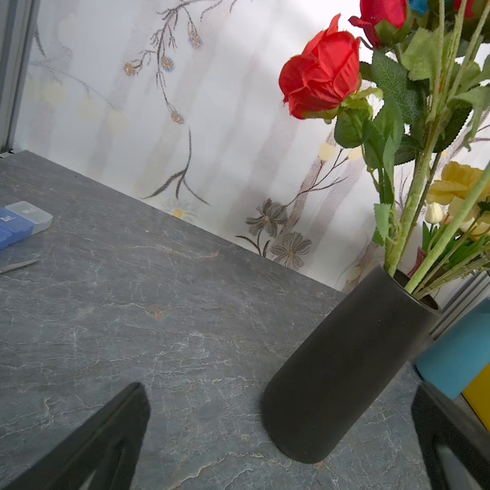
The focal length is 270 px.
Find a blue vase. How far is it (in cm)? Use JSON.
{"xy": [464, 349], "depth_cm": 55.5}
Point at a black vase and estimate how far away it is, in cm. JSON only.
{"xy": [345, 363], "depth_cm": 25.3}
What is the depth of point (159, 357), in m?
0.298
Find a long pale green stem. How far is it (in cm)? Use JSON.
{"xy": [486, 176], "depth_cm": 21.4}
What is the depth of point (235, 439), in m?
0.274
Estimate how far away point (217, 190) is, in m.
0.594
